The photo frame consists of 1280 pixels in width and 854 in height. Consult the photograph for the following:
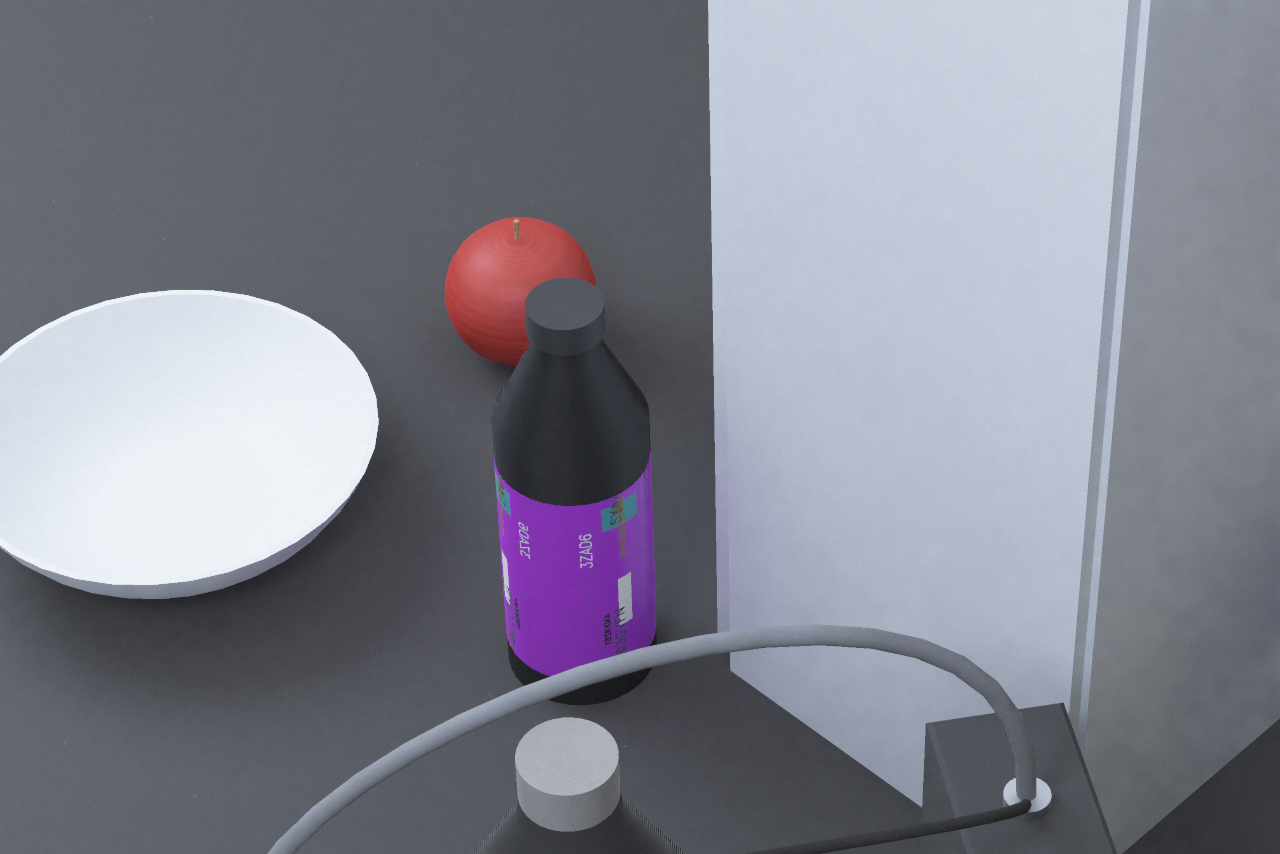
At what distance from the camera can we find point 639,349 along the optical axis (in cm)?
164.0

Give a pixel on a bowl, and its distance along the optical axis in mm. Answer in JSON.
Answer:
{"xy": [177, 441], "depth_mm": 1598}

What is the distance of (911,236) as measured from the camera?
125.2 cm

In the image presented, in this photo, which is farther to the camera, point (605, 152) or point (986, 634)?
point (605, 152)

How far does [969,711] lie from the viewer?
4.524ft

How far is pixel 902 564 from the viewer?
1.361 m

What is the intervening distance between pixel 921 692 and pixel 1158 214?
0.921 ft

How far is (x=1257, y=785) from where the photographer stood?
1.445 metres

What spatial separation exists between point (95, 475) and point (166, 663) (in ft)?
0.380

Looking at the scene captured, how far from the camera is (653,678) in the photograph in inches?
58.84

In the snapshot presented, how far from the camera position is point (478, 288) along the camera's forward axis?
1.595m

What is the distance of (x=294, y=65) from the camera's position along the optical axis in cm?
179.8

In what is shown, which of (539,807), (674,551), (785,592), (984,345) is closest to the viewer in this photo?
(539,807)

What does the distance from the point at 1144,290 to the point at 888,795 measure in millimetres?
317

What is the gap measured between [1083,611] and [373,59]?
0.631m

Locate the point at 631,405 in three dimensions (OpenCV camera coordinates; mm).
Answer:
(-3, -8, 1402)

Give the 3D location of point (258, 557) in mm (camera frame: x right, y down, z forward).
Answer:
(-156, 53, 1486)

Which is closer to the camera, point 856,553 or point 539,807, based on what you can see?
point 539,807
